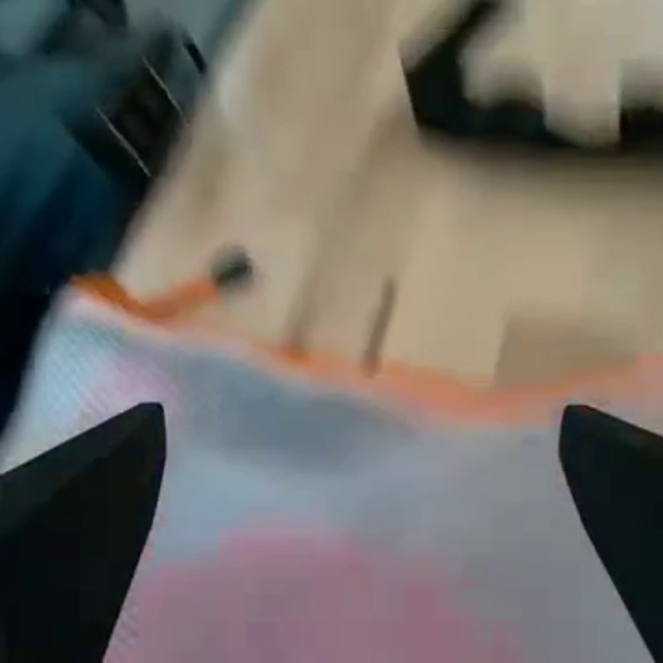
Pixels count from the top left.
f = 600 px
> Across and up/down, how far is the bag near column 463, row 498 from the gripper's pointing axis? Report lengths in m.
Right by 0.038 meters, down by 0.065 meters
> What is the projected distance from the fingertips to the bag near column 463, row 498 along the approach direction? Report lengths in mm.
70 millimeters
